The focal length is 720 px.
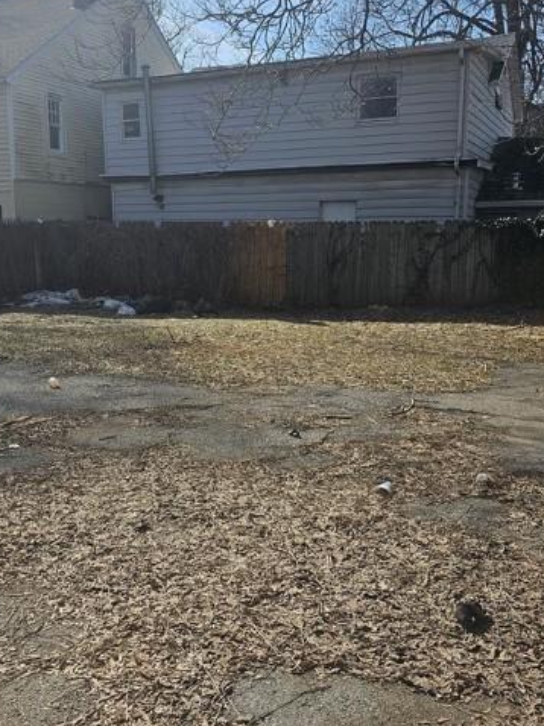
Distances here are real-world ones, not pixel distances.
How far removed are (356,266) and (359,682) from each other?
12.6 metres

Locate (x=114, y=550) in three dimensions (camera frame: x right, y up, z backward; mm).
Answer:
(-698, -830, -3178)

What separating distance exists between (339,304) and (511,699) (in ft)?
41.7

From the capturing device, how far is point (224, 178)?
17.7 meters

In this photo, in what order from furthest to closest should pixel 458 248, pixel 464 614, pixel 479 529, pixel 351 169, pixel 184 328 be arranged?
1. pixel 351 169
2. pixel 458 248
3. pixel 184 328
4. pixel 479 529
5. pixel 464 614

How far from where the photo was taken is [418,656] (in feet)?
7.87

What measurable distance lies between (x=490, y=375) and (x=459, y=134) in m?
9.20

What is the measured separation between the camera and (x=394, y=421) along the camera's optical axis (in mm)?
5487

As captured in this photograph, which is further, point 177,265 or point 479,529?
point 177,265

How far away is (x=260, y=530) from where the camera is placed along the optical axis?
3.39 metres

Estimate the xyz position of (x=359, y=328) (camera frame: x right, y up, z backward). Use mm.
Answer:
(1405, 558, -11671)

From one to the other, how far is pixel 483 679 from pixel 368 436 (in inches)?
111

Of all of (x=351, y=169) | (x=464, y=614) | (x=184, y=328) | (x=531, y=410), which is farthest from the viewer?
(x=351, y=169)

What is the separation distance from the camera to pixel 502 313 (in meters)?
13.2

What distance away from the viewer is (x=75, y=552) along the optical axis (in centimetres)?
316

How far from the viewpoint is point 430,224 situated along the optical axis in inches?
545

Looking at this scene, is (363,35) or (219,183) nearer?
(363,35)

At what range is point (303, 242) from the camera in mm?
14599

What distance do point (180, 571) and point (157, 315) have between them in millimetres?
11342

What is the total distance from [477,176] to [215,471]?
14.3 meters

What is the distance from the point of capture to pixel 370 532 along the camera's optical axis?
3.38 meters

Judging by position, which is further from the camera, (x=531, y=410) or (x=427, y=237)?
(x=427, y=237)

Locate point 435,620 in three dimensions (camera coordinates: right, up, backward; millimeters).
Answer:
(583, -920, -2617)
